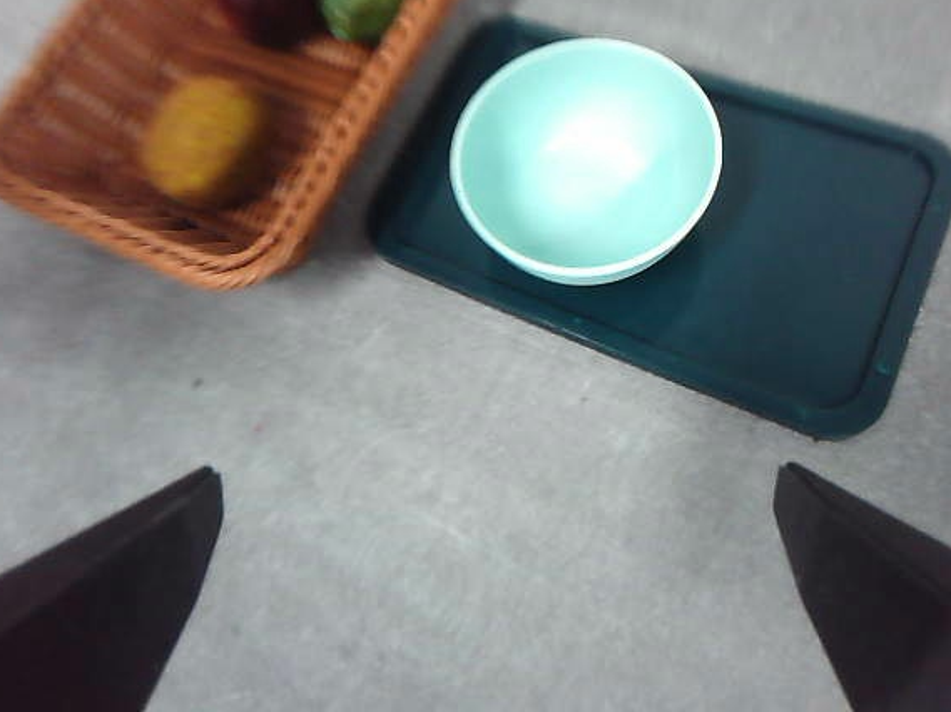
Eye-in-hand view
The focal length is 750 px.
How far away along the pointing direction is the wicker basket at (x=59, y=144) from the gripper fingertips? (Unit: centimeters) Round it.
31 cm from the fingertips.
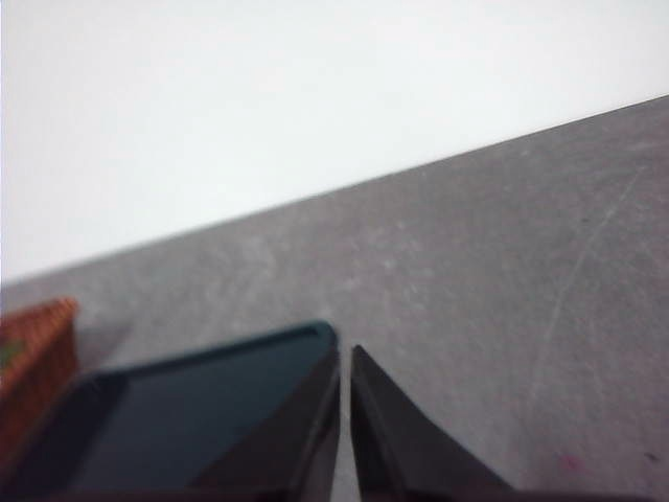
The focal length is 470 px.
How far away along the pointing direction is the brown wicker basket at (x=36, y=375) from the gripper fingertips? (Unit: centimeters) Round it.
25 cm from the fingertips.
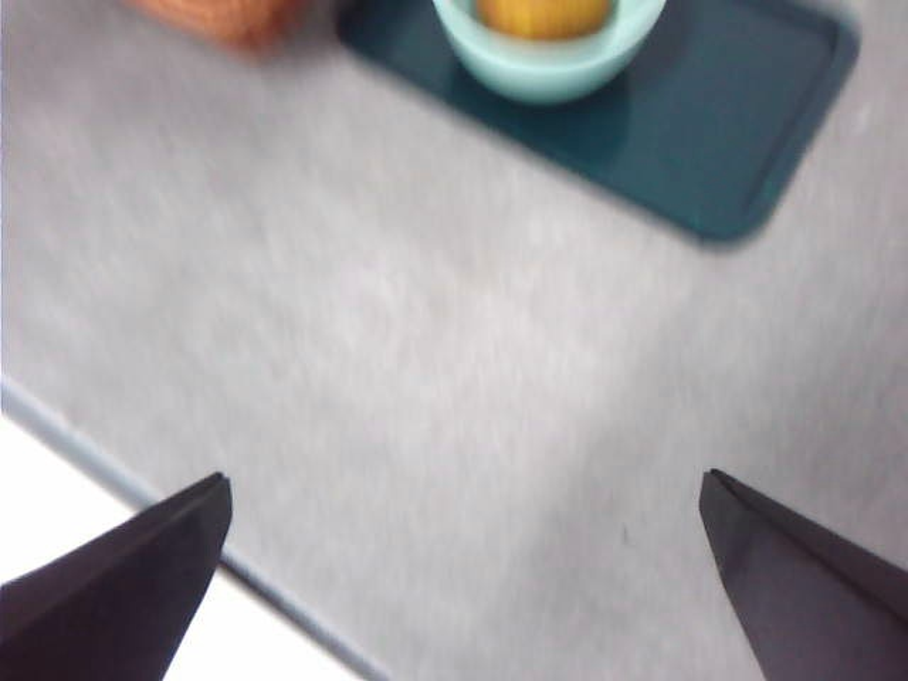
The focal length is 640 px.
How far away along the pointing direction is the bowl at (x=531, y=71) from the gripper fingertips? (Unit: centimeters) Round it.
24 cm from the fingertips.
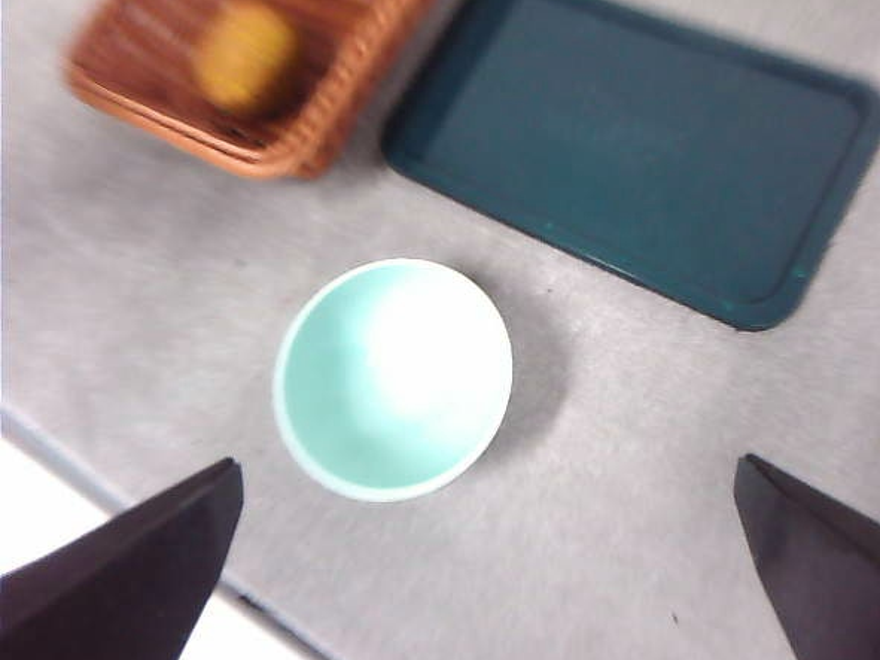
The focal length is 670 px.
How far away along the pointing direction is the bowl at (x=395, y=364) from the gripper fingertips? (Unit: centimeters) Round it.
24 cm from the fingertips.
